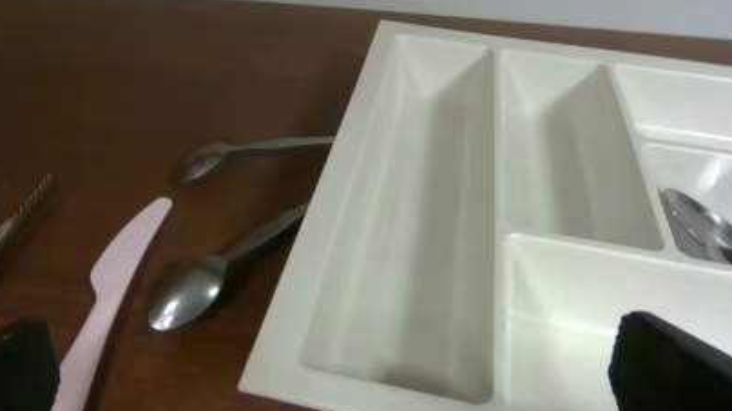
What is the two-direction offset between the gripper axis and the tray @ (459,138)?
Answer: Right by 8.8 cm, down by 11.7 cm
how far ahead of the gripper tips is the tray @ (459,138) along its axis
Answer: 31.6 cm
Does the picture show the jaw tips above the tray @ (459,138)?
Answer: No
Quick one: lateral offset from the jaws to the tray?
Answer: Right by 8.8 cm
